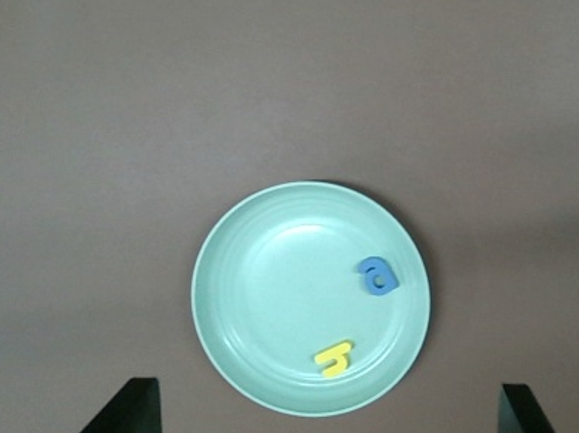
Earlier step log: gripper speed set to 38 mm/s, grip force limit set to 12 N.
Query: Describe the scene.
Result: A round, pale blue-green plate sits on a plain grey-brown surface. On it are two small letter-shaped pieces, a blue one that looks like an "a" and a yellow one that looks like an "h". Two dark gripper fingertips show at the bottom corners of the view.
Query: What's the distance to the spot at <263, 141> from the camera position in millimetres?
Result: 501 mm
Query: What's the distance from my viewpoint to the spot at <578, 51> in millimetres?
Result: 436 mm
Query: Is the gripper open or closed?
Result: The gripper is open, with its fingers wide apart.
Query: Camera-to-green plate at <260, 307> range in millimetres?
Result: 515 mm
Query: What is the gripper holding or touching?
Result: The gripper isn't holding or touching anything in view.
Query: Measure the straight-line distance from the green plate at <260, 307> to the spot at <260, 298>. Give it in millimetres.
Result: 8 mm
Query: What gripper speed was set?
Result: 38 mm/s
